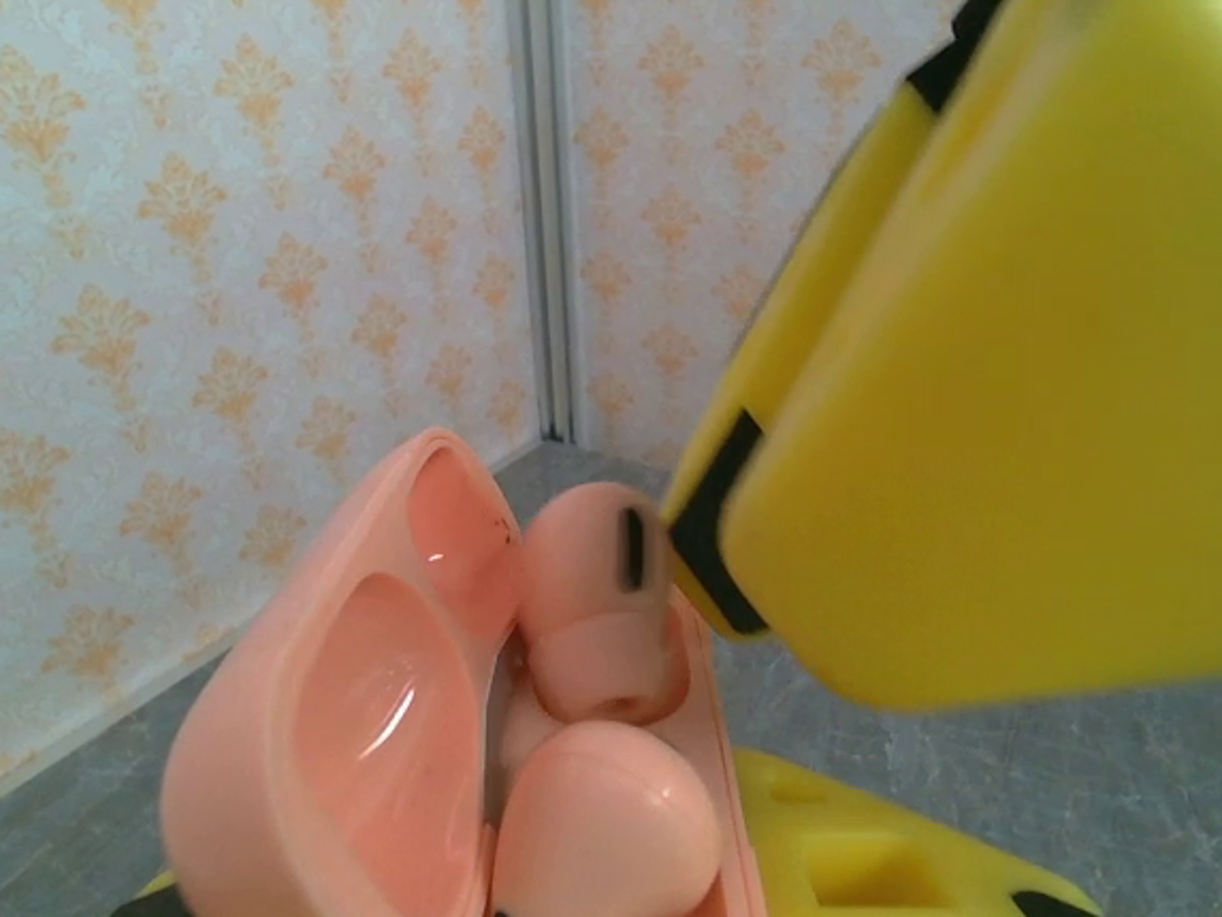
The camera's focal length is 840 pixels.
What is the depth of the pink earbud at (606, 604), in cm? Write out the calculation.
Actual size ≈ 1.3 cm
Opposite edges: (522, 618), (667, 595)
Apparent size = √((667 - 522)² + (618 - 595)²) = 147 px
Distance from the camera = focal length × actual size / apparent size = 840 × 1.3 / 147 = 7.4 cm
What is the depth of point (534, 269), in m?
0.81
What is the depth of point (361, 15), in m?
0.59
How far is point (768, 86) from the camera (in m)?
0.65
